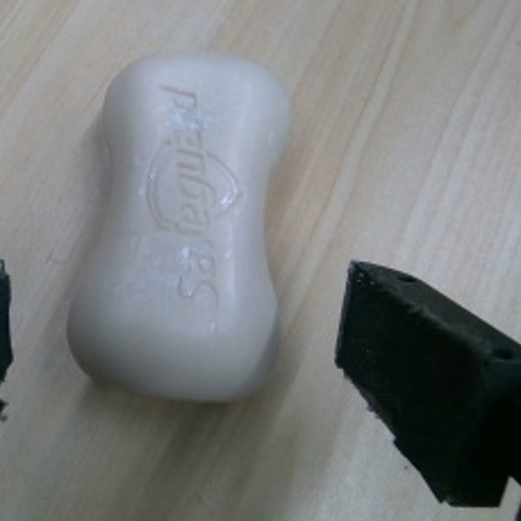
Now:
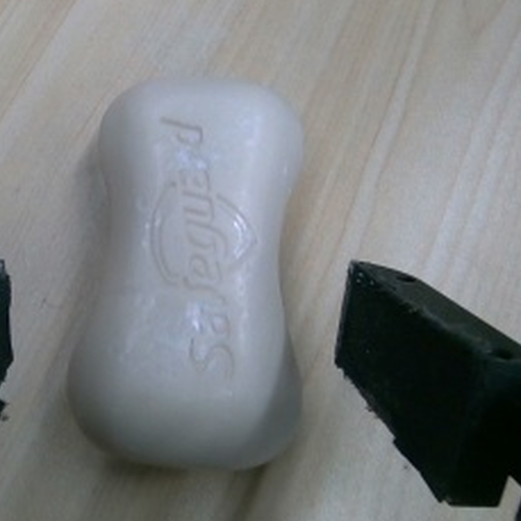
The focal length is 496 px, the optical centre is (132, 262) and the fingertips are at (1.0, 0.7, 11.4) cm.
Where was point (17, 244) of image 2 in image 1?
[25, 206]
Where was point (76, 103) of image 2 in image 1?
[84, 81]
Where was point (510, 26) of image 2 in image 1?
[490, 17]
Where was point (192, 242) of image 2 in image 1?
[184, 193]
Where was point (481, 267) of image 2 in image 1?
[455, 232]
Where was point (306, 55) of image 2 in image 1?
[298, 41]
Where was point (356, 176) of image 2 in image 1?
[341, 150]
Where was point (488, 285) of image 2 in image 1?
[460, 250]
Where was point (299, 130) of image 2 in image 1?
[287, 103]
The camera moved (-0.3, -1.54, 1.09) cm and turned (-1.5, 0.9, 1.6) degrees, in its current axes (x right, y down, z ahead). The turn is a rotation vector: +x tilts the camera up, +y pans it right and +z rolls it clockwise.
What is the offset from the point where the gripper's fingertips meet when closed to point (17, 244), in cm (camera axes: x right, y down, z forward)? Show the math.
In image 1: (25, 206)
Lens distortion: small
Without the rotation = (25, 206) rotated by (1.5, -0.9, -1.6) degrees = (15, 196)
Parallax in y = 196 - 244 = -48 px
Pixels from centre = 196 - 262 = -66 px
Depth = (focal length · move down - pixels from centre · move ahead) / parallax = (496 · (-1.54) - (-66) · 1.09) / (-48) = (-763.84 - (-71.94)) / (-48) = -691.9 / (-48) = 14.4 cm
Right of the camera = (x - centre x) · depth / focal length = (17 - 132) · 14.4 / 496 = -3.3 cm
Down from the camera = (y - centre y) · depth / focal length = (244 - 262) · 14.4 / 496 = -0.5 cm
From the fingertips = (right, down, depth) - fingertips = (-3.3, -0.5, 14.4) - (1.0, 0.7, 11.4) = (-4.3, -1.2, 3.0) cm
Would closing now pinch that exact spot? no
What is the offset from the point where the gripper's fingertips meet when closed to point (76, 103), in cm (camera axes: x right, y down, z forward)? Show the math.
In image 1: (84, 81)
Lens distortion: small
Without the rotation = (84, 81) rotated by (1.5, -0.9, -1.6) degrees = (70, 67)
Parallax in y = 67 - 103 = -36 px
Pixels from centre = 67 - 262 = -195 px
Depth = (focal length · move down - pixels from centre · move ahead) / parallax = (496 · (-1.54) - (-195) · 1.09) / (-36) = (-763.84 - (-212.55)) / (-36) = -551.29 / (-36) = 15.3 cm
Right of the camera = (x - centre x) · depth / focal length = (76 - 132) · 15.3 / 496 = -1.7 cm
Down from the camera = (y - centre y) · depth / focal length = (103 - 262) · 15.3 / 496 = -4.9 cm
From the fingertips = (right, down, depth) - fingertips = (-1.7, -4.9, 15.3) - (1.0, 0.7, 11.4) = (-2.7, -5.6, 3.9) cm
Would closing now pinch that exact spot? no
